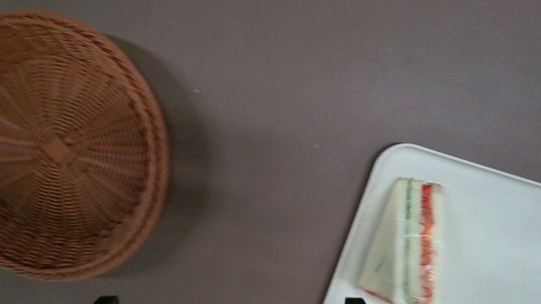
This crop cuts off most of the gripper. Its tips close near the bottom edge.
(1) does the tray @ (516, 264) fall within 56 cm of gripper tips
Reply YES or NO.
Solution: YES.
(2) how much left or right till im lined up with the sandwich
Tell me briefly.
Solution: Best guess: 15.9 cm right.
(3) gripper pushed 9 cm where it points... still short of the sandwich? Reply YES or NO.
Solution: YES.
